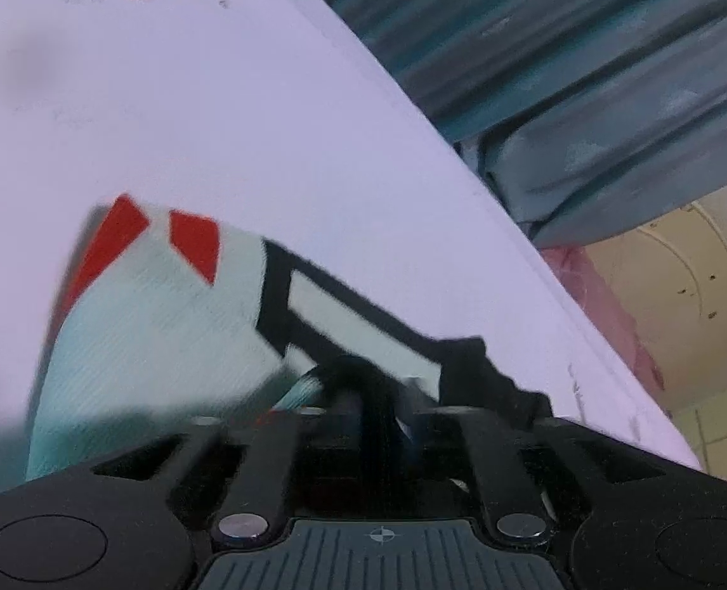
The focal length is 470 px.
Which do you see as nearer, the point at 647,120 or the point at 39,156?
the point at 39,156

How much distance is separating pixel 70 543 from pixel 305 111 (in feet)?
0.794

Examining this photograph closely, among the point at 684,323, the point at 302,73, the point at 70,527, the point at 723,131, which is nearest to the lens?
the point at 70,527

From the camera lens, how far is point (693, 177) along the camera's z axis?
1233 millimetres

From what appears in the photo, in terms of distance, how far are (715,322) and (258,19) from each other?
2210 millimetres

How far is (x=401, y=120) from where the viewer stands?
33.3cm

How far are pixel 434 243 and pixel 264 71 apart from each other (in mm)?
146

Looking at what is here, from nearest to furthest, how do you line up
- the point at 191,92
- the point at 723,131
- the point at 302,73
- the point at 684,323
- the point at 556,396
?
the point at 191,92 < the point at 302,73 < the point at 556,396 < the point at 723,131 < the point at 684,323

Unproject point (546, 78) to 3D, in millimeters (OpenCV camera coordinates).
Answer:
(513, -601, 1167)

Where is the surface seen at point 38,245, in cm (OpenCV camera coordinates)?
(-9.8, -1.3, 11.9)

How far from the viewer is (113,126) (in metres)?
0.153

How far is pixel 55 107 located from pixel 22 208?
0.044 m

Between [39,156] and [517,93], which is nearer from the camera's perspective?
[39,156]

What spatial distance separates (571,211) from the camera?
1.419 m

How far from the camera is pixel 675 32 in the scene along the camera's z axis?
3.134ft

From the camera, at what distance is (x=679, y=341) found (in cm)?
181.1

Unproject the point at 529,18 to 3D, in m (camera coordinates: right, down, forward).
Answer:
(0.451, -0.749, 1.080)

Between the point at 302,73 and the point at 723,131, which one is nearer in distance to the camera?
the point at 302,73

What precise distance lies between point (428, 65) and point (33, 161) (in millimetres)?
1295

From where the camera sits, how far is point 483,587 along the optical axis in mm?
50

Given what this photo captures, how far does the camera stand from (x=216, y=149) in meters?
0.191

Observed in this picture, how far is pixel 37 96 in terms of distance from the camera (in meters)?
0.130

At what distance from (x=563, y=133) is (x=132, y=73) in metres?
1.342
